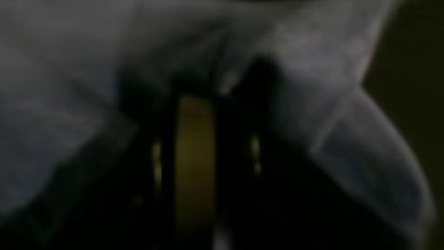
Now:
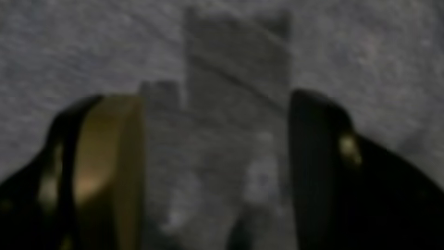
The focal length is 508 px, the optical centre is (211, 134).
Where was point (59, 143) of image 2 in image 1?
on the gripper
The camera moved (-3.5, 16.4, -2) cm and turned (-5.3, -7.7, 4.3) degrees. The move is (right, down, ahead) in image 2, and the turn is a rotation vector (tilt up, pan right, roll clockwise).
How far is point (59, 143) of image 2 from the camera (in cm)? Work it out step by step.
Same point in image 1: it moves with the camera, so can't triangulate
Estimated depth ≈ 8.1 cm
